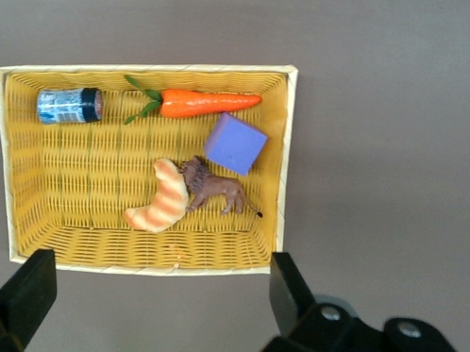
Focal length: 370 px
Operator: How far are the gripper fingertips from the yellow basket at (x=74, y=176)? No need to be exact.
Robot: 425 millimeters
